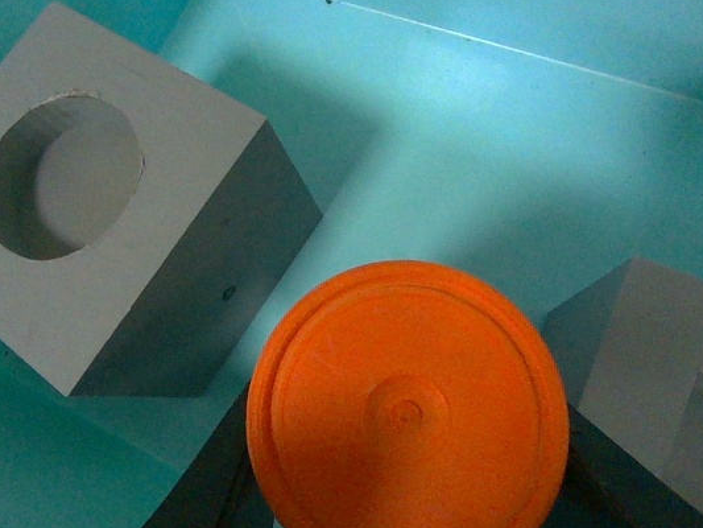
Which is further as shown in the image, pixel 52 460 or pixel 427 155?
pixel 427 155

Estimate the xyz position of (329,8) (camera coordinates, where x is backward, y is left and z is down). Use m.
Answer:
(-0.251, 0.011, -0.123)

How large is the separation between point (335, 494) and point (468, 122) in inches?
7.38

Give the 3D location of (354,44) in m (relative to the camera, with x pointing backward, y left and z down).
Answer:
(-0.244, -0.001, -0.102)

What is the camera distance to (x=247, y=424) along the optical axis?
74 millimetres

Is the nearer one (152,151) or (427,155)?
(152,151)

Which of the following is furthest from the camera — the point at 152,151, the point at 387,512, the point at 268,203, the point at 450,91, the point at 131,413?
the point at 450,91

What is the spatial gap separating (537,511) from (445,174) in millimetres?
167

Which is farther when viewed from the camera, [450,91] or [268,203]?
[450,91]

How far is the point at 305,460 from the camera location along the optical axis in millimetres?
73

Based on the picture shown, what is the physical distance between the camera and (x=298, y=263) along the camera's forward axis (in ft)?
0.711

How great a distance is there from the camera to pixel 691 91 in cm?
21.4

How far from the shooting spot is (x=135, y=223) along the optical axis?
14.1 centimetres

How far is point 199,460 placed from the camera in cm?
7.3

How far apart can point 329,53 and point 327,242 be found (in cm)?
9.3

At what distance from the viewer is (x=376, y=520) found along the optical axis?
71mm

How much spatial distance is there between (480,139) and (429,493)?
0.179m

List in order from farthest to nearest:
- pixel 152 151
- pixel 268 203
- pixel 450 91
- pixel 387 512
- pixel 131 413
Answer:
pixel 450 91 > pixel 131 413 > pixel 268 203 > pixel 152 151 > pixel 387 512

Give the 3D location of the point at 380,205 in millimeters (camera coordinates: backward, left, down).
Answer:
(-221, -12, -25)

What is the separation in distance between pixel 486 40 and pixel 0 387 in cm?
24.8

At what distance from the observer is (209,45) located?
0.255 m

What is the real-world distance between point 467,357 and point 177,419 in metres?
0.161

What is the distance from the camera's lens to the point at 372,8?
247 millimetres
